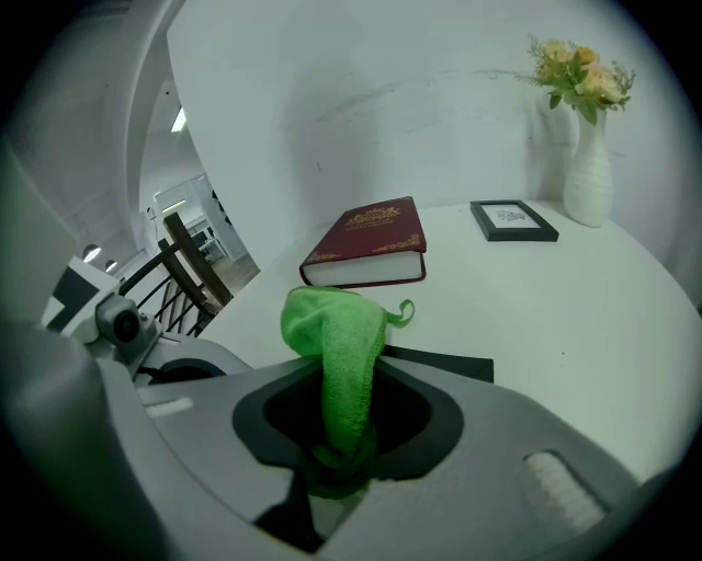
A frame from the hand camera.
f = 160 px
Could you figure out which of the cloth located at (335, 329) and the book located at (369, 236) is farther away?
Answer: The book.
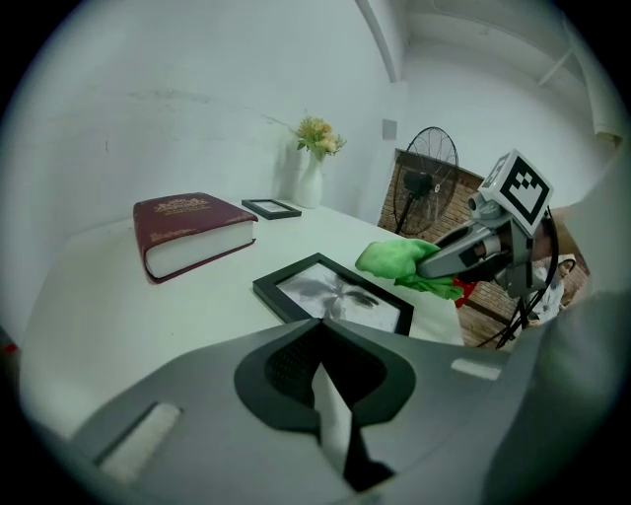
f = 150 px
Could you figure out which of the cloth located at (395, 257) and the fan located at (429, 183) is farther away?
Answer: The fan.
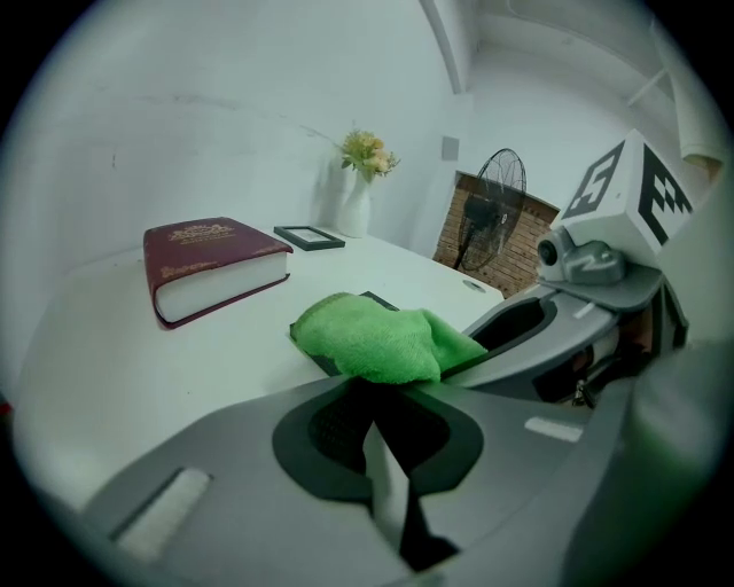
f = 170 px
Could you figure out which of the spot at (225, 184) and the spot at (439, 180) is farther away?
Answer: The spot at (439, 180).
